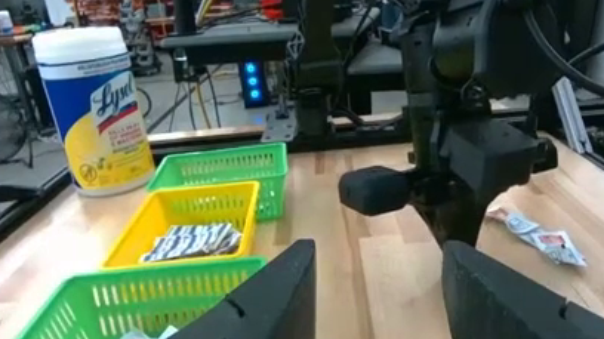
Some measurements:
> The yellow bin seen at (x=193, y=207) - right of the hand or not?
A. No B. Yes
A
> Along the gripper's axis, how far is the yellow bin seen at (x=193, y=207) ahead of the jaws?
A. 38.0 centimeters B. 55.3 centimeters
A
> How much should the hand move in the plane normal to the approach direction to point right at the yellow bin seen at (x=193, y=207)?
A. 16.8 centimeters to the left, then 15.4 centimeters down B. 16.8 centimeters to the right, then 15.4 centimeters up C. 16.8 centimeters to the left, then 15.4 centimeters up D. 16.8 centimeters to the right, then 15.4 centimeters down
A
